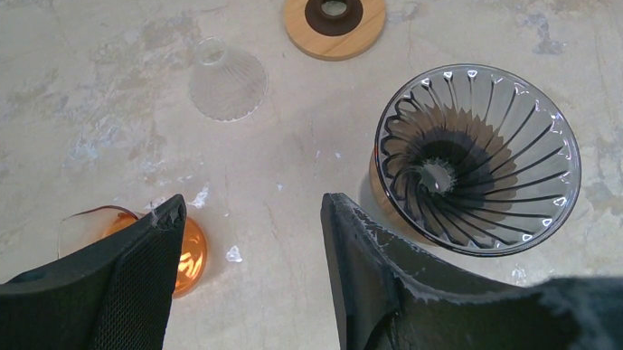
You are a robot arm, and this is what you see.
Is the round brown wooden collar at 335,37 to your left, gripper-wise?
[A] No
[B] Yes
[A] No
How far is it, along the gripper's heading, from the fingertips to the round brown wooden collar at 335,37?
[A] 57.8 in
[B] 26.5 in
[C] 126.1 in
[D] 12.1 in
[D] 12.1 in
